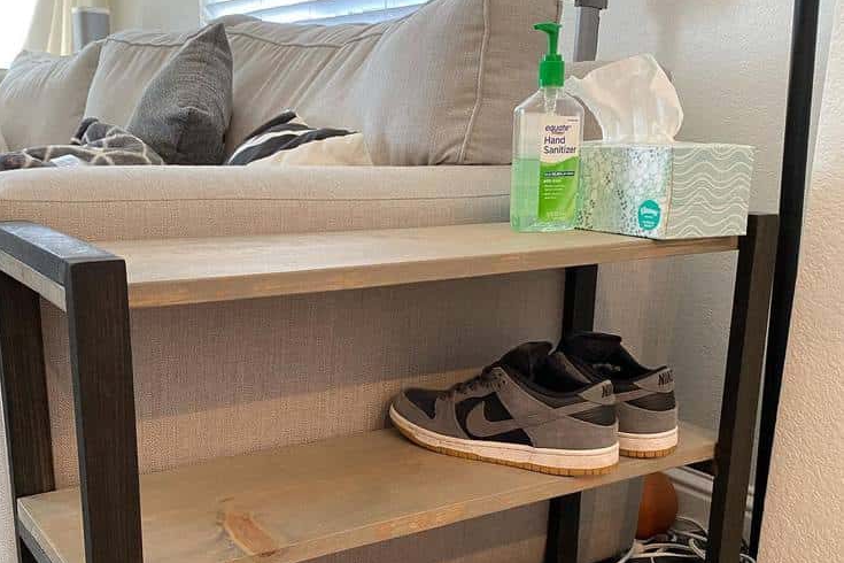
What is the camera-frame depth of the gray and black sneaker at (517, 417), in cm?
106.4
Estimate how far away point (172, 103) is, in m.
1.818
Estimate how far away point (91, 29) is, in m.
3.371
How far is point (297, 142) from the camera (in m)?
1.442
